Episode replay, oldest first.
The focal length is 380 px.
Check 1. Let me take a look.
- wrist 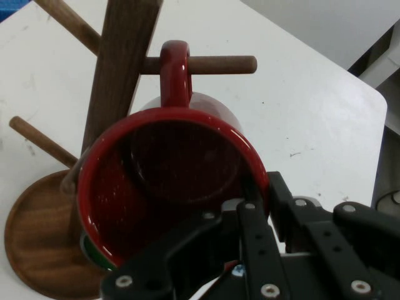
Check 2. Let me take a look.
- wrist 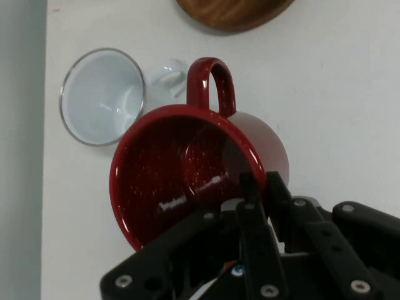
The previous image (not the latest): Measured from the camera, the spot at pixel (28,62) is 50.9 cm away.
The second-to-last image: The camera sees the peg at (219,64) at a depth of 19.5 cm.
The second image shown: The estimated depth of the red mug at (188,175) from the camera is 26.6 cm.
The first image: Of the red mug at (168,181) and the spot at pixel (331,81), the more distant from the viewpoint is the spot at pixel (331,81).
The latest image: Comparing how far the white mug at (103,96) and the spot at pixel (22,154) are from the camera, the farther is the spot at pixel (22,154).
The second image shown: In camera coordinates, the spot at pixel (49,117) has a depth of 46.8 cm.
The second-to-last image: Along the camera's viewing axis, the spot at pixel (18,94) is 48.1 cm out.
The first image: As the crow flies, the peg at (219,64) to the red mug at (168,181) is 9.0 cm.
